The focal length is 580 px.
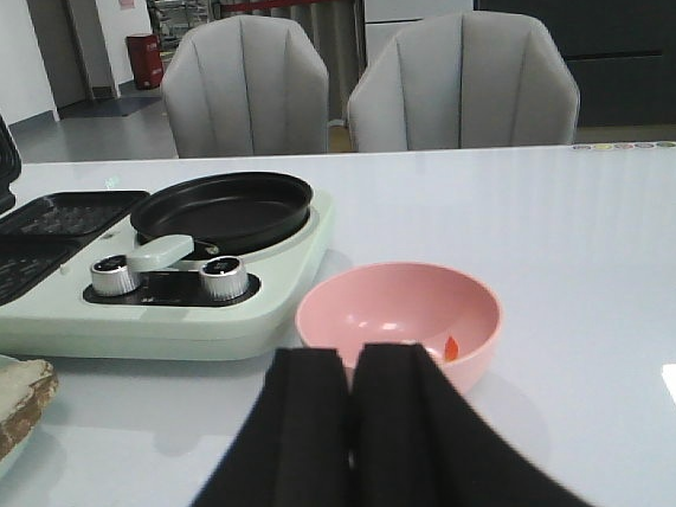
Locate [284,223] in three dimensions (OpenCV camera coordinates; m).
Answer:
(-0.044, -0.025, 0.485)

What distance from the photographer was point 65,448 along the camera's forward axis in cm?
37.5

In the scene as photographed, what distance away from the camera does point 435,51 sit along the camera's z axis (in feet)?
4.216

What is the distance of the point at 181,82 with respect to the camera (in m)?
1.674

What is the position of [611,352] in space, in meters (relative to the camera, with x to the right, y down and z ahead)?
(0.192, 0.069, 0.415)

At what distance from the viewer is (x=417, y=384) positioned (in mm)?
98

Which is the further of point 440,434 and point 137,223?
point 137,223

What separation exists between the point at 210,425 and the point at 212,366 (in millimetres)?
61

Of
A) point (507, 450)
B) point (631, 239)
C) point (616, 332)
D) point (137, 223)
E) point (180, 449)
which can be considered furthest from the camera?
point (631, 239)

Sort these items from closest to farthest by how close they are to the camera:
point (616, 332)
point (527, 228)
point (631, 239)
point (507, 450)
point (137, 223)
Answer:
point (507, 450), point (616, 332), point (137, 223), point (631, 239), point (527, 228)

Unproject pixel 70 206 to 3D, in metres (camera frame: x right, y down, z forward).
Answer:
(-0.287, -0.050, 0.626)

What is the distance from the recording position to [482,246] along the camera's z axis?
581 millimetres

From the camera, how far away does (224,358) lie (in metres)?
0.405

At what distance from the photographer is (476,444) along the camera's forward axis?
0.261 ft

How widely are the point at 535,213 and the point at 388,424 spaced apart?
598mm

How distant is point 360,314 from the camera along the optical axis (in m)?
0.427

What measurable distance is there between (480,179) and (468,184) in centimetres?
2.2

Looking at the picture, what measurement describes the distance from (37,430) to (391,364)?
36.8 cm

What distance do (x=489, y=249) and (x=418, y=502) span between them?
0.520m

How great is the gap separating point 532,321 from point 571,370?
0.202 ft

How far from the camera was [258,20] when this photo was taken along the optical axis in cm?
176.7

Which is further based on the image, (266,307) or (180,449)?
(266,307)
